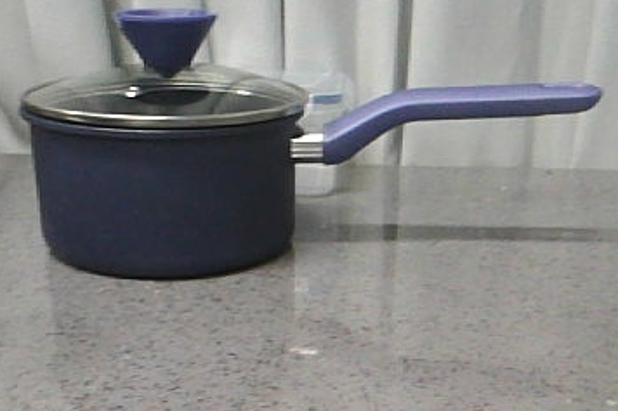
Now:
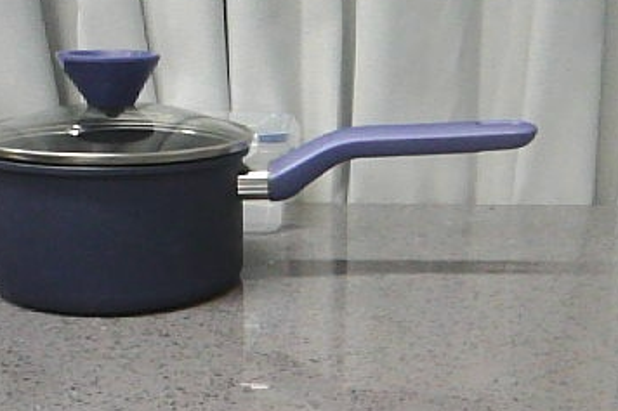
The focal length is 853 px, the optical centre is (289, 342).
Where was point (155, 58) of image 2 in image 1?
[211, 17]
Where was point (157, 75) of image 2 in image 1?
[212, 34]
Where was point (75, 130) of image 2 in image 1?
[132, 92]
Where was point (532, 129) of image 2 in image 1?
[596, 92]
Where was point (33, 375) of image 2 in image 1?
[88, 337]
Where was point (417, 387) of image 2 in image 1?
[470, 357]
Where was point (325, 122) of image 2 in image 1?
[381, 83]
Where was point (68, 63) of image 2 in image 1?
[125, 22]
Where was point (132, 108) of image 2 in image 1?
[188, 68]
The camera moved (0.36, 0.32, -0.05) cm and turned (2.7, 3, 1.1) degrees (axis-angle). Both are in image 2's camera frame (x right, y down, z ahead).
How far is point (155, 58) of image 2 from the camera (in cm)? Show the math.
In image 1: (211, 17)
Lens distortion: small
With the camera's turn undone = (211, 17) rotated by (-2.7, -3, -1.1) degrees = (162, 62)
Shift in x = 162 − 155 = 7 px, too small to triangulate
Estimated depth ≈ 49.0 cm
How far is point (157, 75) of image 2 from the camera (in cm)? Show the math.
In image 1: (212, 34)
Lens distortion: small
With the camera's turn undone = (212, 34) rotated by (-2.7, -3, -1.1) degrees = (163, 79)
Shift in x = 163 − 157 = 6 px, too small to triangulate
Estimated depth ≈ 73.0 cm
